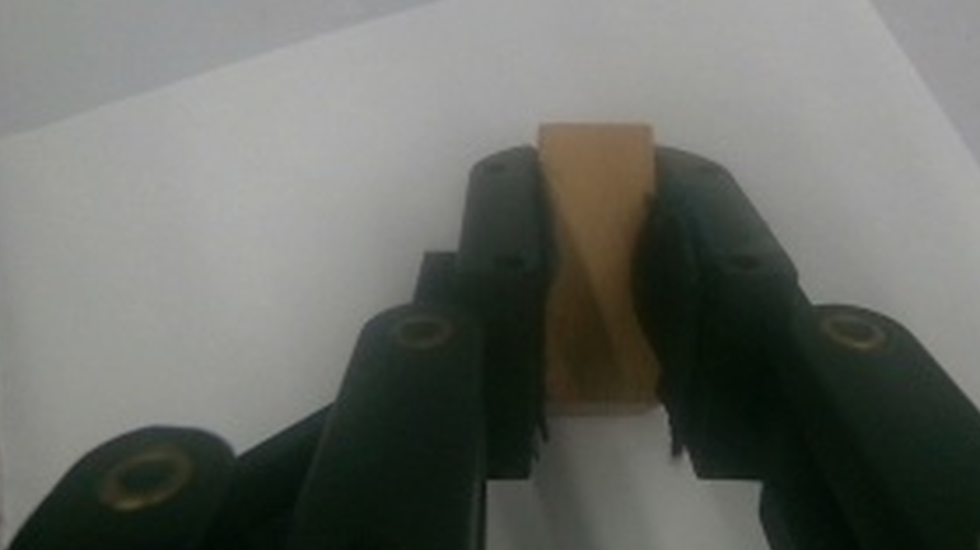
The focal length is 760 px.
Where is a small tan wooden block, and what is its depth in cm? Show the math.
Pixel: (596, 155)
Edge pixels: (596, 127), (600, 410)
Apparent span = √((600 − 596)² + (410 − 127)²) = 283 px
Physical span ≈ 3.6 cm
Depth = focal length × physical span ÷ apparent span = 760 × 3.6 ÷ 283 = 9.7 cm
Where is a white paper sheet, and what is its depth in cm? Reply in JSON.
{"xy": [218, 215], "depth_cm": 11.7}
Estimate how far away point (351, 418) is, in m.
0.06
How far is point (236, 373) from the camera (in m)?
0.11
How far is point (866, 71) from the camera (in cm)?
13.2
